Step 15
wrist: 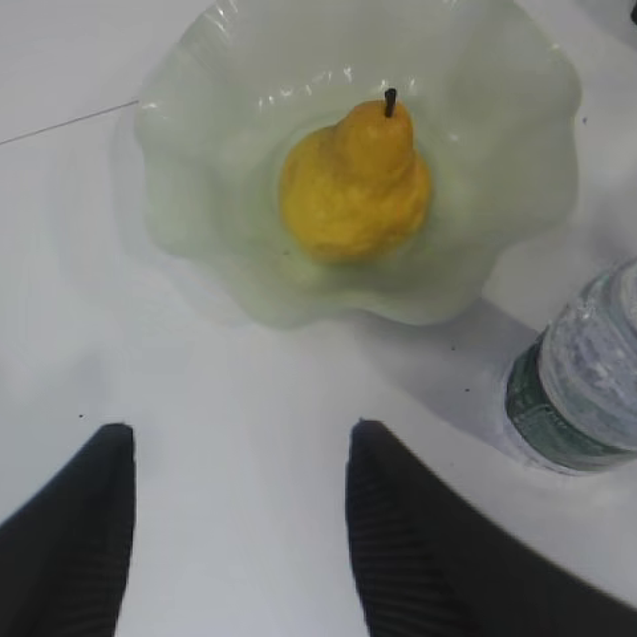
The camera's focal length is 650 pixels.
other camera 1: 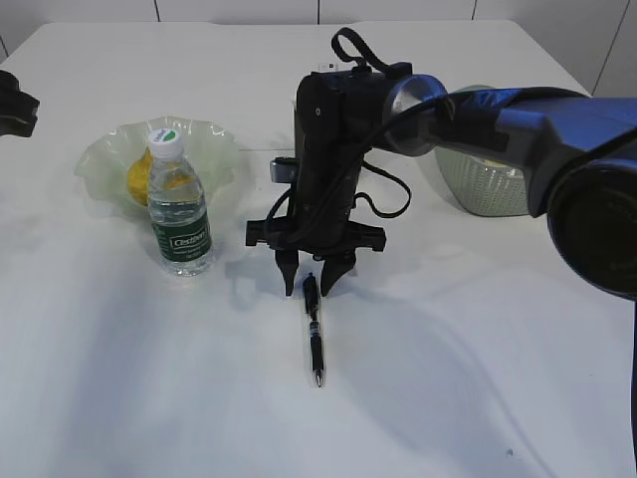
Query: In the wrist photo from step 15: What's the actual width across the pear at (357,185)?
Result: 7.2 cm
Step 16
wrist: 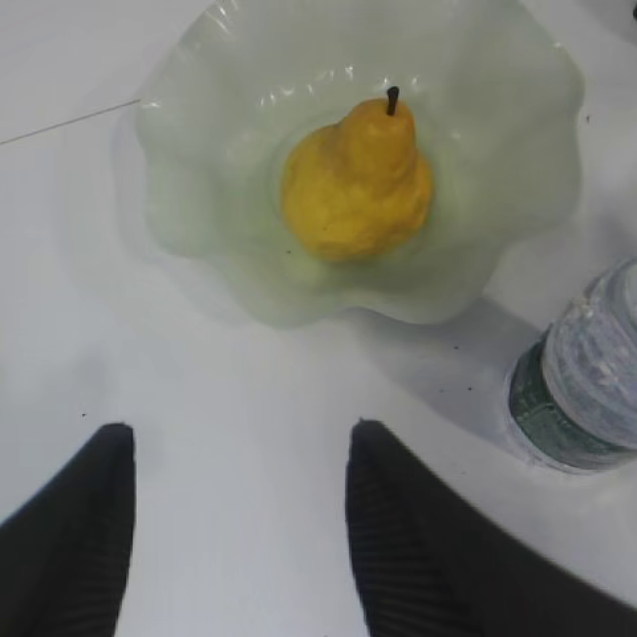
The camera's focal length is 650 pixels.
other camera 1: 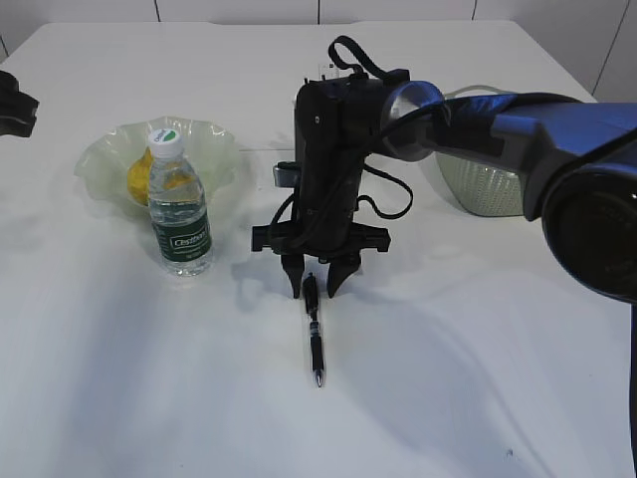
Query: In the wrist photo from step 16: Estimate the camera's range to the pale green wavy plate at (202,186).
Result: 36.4 cm
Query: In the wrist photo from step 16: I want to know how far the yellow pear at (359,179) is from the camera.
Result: 29.8 cm
